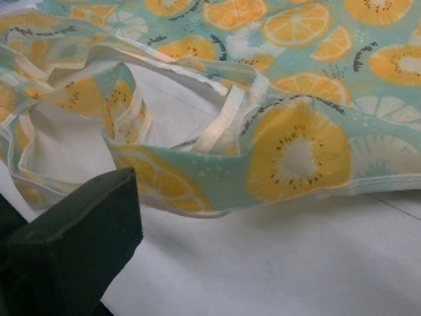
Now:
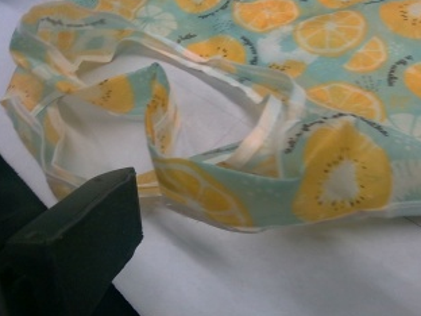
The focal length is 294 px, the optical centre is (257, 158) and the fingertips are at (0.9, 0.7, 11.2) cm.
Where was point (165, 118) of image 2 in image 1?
[127, 113]
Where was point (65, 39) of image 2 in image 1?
[39, 49]
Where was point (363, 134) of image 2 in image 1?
[319, 113]
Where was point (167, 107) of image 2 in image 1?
[131, 102]
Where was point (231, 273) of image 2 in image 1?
[201, 263]
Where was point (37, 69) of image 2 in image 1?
[4, 77]
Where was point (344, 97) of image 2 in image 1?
[311, 86]
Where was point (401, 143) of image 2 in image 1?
[359, 121]
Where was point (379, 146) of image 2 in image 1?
[336, 124]
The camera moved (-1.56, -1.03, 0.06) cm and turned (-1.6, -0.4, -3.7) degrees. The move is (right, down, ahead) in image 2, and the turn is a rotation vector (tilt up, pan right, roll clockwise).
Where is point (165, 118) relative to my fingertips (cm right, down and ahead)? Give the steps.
In image 1: (127, 113)
Lens distortion: small
Corrected for the turn = (127, 113) rotated by (1.6, 0.4, 3.7) degrees = (132, 96)
Disparity in x = 132 - 165 = -33 px
Pixels from centre = 132 - 257 = -125 px
Depth = (focal length * move right - pixels from centre * move ahead) / disparity = (294 * (-1.56) - (-125) * 0.06) / (-33) = (-458.64 - (-7.5)) / (-33) = -451.14 / (-33) = 13.7 cm
Right of the camera = (x - centre x) * depth / focal length = (165 - 257) * 13.7 / 294 = -4.3 cm
Down from the camera = (y - centre y) * depth / focal length = (118 - 158) * 13.7 / 294 = -1.9 cm
From the fingertips = (right, down, depth) - fingertips = (-4.3, -1.9, 13.7) - (0.9, 0.7, 11.2) = (-5.2, -2.6, 2.5) cm
Is that point where the fingertips would close? no
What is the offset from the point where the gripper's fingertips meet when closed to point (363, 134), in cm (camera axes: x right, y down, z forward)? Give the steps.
In image 1: (319, 113)
Lens distortion: small
Corrected for the turn = (319, 113) rotated by (1.6, 0.4, 3.7) degrees = (324, 109)
Disparity in x = 324 - 363 = -39 px
Pixels from centre = 324 - 257 = 67 px
Depth = (focal length * move right - pixels from centre * move ahead) / disparity = (294 * (-1.56) - 67 * 0.06) / (-39) = (-458.64 - 4.02) / (-39) = -462.66 / (-39) = 11.9 cm
Right of the camera = (x - centre x) * depth / focal length = (363 - 257) * 11.9 / 294 = 4.3 cm
Down from the camera = (y - centre y) * depth / focal length = (134 - 158) * 11.9 / 294 = -1.0 cm
From the fingertips = (right, down, depth) - fingertips = (4.3, -1.0, 11.9) - (0.9, 0.7, 11.2) = (3.4, -1.7, 0.7) cm
Is that point where the fingertips would close? maybe
